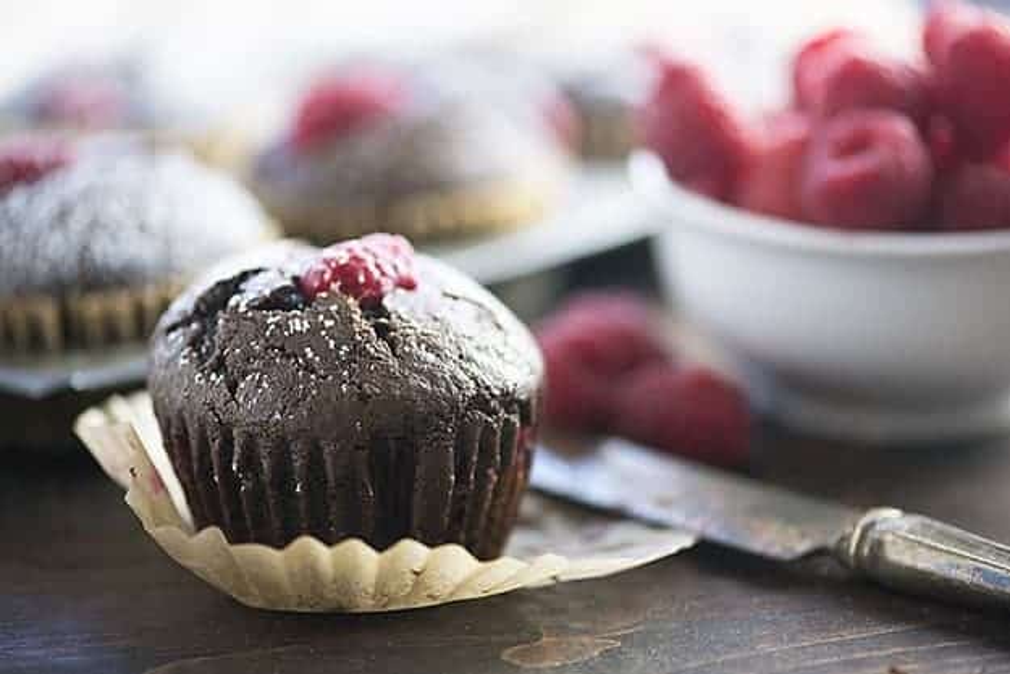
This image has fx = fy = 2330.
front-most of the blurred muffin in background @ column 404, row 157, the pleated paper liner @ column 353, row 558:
the pleated paper liner
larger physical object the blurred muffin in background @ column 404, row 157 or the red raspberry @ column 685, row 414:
the blurred muffin in background
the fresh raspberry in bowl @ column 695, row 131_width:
1.7 cm
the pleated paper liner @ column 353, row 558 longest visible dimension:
9.1 cm
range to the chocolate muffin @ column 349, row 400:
37.1 cm
